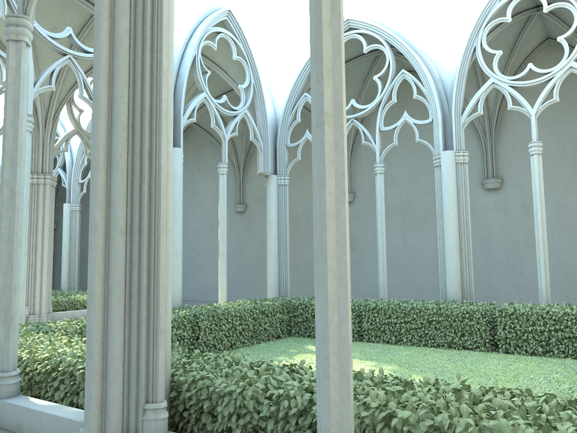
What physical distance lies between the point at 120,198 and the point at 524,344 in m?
7.90

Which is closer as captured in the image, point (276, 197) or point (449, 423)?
point (449, 423)

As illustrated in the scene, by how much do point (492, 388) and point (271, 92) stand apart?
1257 centimetres

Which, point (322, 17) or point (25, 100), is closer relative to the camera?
point (322, 17)

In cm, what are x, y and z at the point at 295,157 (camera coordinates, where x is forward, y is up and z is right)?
(1812, 216, 26)

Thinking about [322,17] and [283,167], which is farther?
[283,167]

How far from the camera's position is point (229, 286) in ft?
63.6

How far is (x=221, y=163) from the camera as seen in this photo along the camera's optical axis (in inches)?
452

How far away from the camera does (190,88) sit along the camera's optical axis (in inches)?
604

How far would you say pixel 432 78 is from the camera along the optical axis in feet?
37.0

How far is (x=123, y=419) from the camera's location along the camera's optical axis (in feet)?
10.8

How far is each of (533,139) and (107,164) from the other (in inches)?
353

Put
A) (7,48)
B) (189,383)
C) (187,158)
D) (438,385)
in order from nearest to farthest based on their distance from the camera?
(438,385)
(189,383)
(7,48)
(187,158)

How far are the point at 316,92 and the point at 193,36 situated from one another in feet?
30.0

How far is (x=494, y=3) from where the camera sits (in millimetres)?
10512

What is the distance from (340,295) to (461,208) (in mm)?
8609

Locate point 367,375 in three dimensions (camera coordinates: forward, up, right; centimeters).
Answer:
(345, -110, 54)

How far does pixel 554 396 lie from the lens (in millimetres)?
2751

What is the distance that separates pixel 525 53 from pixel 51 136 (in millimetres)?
12844

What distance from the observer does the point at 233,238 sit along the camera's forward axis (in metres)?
19.5

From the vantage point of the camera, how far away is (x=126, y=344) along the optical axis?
334 centimetres

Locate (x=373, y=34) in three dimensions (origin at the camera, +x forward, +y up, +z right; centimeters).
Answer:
(1201, 437, 204)

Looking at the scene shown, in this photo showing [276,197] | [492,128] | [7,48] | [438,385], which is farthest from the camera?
[492,128]
